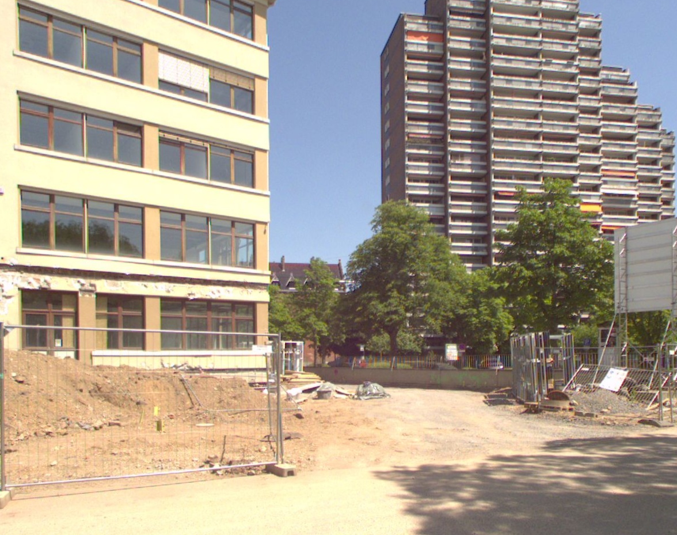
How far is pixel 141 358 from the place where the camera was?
83.9 feet

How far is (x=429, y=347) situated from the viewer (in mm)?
75810

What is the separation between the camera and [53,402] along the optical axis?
1259cm

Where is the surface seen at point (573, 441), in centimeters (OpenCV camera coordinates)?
(480, 349, 1102)

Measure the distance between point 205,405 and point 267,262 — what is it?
1532 cm

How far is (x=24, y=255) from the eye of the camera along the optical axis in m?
23.4

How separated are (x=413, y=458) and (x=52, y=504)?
5.38 metres

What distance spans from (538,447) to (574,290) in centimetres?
2306

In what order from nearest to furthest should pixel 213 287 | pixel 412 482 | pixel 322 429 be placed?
pixel 412 482 < pixel 322 429 < pixel 213 287

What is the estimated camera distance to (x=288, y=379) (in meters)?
31.4

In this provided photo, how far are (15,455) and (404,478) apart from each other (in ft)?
21.4

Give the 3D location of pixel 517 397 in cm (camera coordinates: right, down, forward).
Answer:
(674, 481, 2051)

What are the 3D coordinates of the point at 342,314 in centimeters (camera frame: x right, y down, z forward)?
(23, 340, 4008)

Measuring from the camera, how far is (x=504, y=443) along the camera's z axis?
1058 centimetres

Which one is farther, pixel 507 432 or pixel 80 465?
pixel 507 432

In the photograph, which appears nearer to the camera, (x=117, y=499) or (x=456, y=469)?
(x=117, y=499)

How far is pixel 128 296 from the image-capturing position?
2597cm

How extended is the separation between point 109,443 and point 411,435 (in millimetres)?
6450

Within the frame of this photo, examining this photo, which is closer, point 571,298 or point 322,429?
point 322,429

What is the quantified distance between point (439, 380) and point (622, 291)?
11.3m

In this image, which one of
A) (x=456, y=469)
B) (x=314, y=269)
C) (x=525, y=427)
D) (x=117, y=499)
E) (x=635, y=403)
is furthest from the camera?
(x=314, y=269)

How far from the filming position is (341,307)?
135 feet

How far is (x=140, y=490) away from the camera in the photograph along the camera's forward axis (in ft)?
21.4
